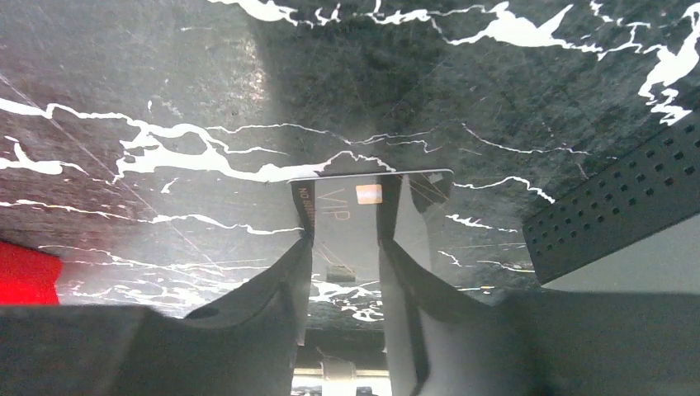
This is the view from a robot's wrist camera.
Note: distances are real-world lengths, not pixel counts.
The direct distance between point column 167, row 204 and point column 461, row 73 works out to 0.106 metres.
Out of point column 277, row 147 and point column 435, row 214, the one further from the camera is point column 435, row 214.
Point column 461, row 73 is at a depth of 0.083 metres.
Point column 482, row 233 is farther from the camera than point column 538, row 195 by 0.021 metres.
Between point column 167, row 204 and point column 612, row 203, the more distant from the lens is point column 167, row 204.
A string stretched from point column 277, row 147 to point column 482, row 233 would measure 0.089 metres.
